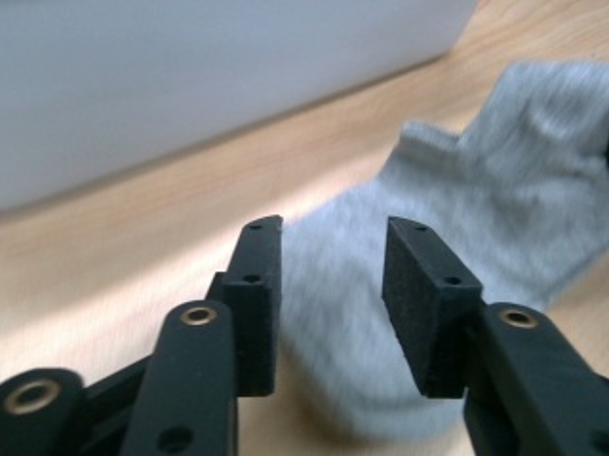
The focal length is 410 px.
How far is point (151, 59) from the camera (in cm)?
13.3
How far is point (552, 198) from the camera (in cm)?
14.2
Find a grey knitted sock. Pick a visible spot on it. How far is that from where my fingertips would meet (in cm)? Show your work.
Where the fingertips would meet: pixel (330, 255), depth ≈ 11.4 cm
Grey knitted sock: pixel (512, 187), depth ≈ 14.8 cm
Forward = object depth - fingertip depth = 14.8 - 11.4 = 3.4 cm
Right of the fingertips ≈ 6.9 cm
Down from the fingertips ≈ -2.2 cm
Distance = sqrt(forward^2 + right^2 + down^2) = sqrt(3.4^2 + 6.9^2 + (-2.2)^2) = 8.0 cm
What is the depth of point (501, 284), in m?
0.142
